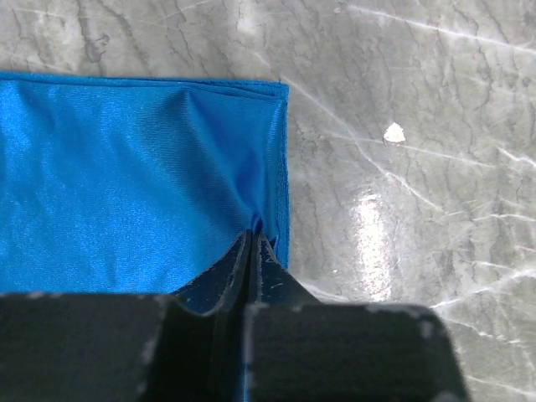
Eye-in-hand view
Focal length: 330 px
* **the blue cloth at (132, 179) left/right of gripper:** left
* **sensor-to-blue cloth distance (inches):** 6
